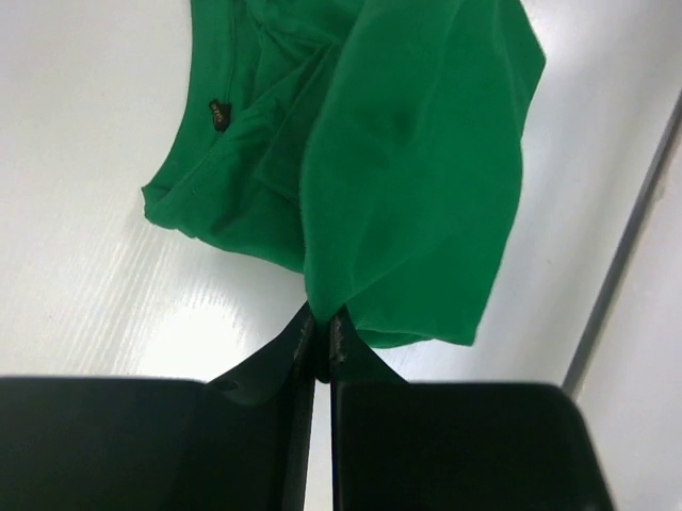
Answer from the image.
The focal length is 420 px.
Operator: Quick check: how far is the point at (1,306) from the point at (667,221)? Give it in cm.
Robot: 47.7 cm
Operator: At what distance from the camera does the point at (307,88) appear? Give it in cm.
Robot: 26.3 cm
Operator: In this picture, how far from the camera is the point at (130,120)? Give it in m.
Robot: 0.257 m
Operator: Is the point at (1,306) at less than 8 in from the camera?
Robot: No
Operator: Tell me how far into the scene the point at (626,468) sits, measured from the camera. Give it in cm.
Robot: 34.3 cm
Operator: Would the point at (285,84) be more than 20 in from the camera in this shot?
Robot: No
